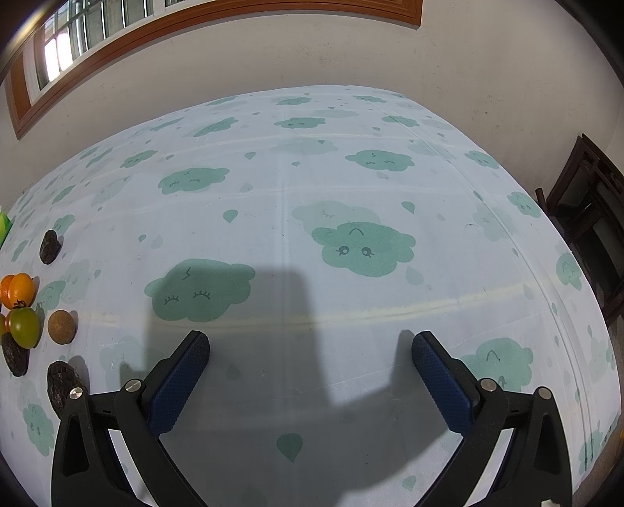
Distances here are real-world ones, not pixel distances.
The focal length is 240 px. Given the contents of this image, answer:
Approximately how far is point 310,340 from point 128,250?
15.4 cm

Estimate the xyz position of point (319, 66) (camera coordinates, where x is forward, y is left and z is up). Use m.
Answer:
(0.505, -0.026, 0.561)

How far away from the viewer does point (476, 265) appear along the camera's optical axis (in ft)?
0.458

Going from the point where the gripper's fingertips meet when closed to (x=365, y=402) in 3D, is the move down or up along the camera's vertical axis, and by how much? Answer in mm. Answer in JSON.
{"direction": "down", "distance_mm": 26}

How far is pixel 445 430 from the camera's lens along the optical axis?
0.081m

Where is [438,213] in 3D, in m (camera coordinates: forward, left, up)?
(0.170, -0.103, 0.042)

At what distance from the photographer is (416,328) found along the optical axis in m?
0.115

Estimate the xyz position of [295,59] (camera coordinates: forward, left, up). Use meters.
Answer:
(0.480, 0.041, 0.567)

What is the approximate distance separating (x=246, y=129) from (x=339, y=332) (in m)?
0.275

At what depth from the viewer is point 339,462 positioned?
0.078 meters

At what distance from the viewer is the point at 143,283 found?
13.2 centimetres

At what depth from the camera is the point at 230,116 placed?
305 millimetres

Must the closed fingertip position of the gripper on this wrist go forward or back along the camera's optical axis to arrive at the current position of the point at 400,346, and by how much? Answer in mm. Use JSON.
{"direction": "back", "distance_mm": 19}

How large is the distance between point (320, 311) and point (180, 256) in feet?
0.329

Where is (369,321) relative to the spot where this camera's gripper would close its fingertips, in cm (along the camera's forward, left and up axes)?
(-1.0, -3.0, 0.8)

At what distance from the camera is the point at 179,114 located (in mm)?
355

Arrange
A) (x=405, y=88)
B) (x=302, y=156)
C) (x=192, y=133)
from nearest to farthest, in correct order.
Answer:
(x=302, y=156) < (x=192, y=133) < (x=405, y=88)

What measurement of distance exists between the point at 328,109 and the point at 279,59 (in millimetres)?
379

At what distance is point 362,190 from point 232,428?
18.3 cm

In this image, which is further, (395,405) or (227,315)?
(227,315)

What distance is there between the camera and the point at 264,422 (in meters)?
0.089

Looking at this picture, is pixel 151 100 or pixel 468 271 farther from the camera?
pixel 151 100

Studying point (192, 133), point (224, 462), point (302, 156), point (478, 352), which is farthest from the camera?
point (192, 133)

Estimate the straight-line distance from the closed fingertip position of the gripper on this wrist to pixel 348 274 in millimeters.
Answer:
38

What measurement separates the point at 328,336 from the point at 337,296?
0.91 inches

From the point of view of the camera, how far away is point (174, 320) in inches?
4.63

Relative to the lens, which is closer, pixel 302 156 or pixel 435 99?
pixel 302 156
